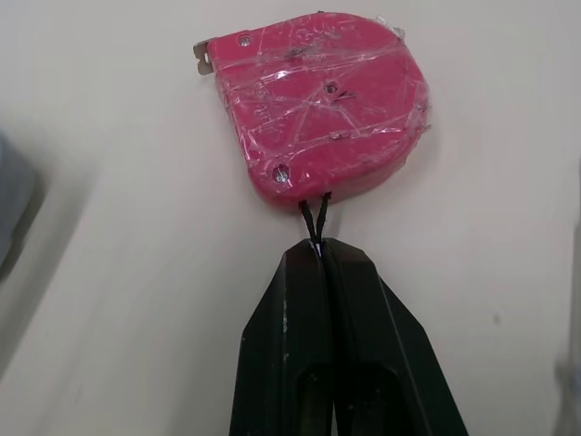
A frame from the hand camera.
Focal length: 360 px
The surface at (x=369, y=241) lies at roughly 0.111m from the camera.
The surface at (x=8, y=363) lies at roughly 0.099m from the camera.
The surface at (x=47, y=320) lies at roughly 0.103m from the camera.
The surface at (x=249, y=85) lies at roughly 0.109m from the camera.
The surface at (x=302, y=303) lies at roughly 0.066m from the camera.
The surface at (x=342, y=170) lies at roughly 0.098m from the camera.
